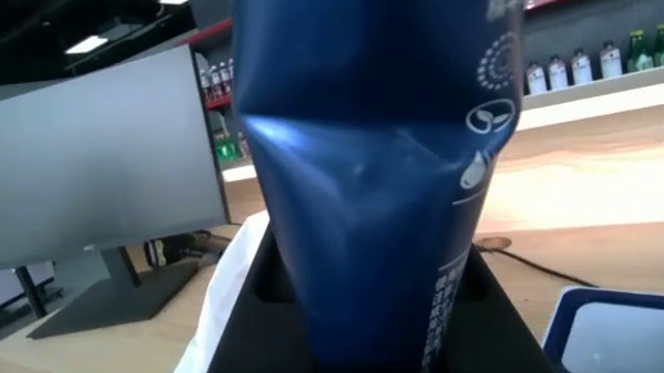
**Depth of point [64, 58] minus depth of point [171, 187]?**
approximately 3790 mm

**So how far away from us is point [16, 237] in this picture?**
approximately 698 mm

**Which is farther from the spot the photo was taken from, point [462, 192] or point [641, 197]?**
point [641, 197]

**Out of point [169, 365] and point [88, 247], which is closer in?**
point [169, 365]

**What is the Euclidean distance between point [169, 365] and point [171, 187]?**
approximately 281 mm

